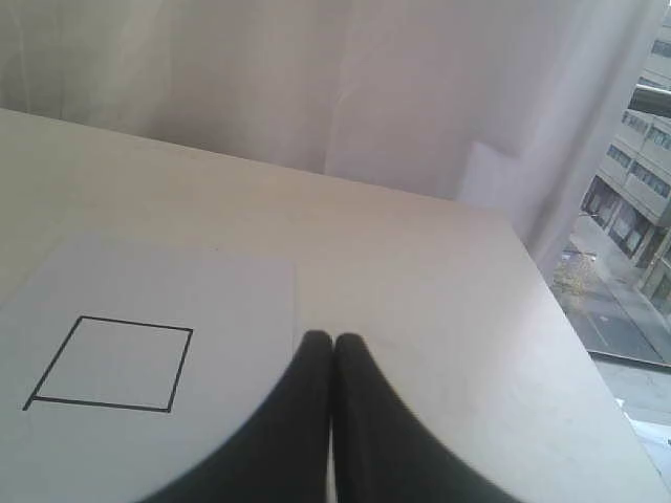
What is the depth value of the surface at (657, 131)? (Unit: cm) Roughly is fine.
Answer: 211
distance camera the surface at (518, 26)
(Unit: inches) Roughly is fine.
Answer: 26
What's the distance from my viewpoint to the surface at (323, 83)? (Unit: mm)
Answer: 709
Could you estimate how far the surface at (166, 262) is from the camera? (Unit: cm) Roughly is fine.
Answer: 49
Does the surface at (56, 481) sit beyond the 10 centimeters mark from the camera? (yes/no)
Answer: Yes
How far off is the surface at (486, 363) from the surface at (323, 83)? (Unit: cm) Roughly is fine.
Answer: 44
